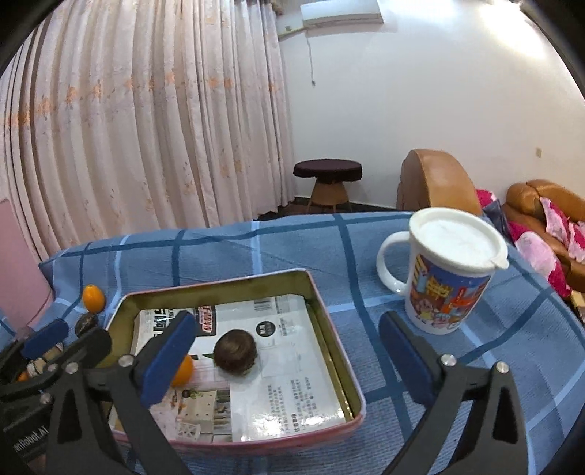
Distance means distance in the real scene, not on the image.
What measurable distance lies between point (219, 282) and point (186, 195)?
1243mm

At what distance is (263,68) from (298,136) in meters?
0.890

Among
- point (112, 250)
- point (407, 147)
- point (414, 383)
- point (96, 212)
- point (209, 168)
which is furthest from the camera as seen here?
point (407, 147)

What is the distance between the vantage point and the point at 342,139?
83.02 inches

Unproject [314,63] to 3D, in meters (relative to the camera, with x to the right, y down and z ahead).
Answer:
(0.307, -1.959, 1.732)

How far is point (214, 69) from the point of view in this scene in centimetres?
116.1

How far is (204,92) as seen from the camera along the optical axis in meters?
1.170

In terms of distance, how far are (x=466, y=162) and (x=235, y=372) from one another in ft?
8.290

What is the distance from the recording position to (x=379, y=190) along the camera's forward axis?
2222 mm

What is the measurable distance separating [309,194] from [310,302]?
2.425 m

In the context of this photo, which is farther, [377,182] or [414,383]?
[377,182]

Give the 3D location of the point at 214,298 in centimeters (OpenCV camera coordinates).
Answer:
(-7.4, 5.0, 22.0)

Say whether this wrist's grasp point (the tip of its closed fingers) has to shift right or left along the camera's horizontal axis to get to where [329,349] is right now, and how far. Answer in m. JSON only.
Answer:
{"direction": "right", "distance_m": 0.036}

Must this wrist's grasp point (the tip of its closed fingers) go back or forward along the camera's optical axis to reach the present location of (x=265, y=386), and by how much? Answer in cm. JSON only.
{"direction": "forward", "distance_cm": 2.5}

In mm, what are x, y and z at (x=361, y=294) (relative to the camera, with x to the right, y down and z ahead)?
(83, 49, 234)

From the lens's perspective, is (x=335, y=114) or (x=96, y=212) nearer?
(x=96, y=212)

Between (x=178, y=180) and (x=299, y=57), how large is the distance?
1.902 meters

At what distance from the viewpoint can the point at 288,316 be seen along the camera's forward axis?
0.718 ft

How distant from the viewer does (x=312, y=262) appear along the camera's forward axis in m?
0.247

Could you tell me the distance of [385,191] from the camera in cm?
219.2

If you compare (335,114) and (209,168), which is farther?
(335,114)

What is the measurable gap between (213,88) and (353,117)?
1411mm

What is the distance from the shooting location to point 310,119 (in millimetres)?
2122

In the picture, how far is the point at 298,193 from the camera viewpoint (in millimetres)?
2580

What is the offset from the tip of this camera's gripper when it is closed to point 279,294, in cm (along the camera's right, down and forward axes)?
(-0.8, 1.0, 10.2)

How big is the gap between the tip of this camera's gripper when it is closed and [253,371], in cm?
8.1

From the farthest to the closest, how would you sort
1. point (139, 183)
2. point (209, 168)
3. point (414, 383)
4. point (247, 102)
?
point (247, 102)
point (209, 168)
point (139, 183)
point (414, 383)
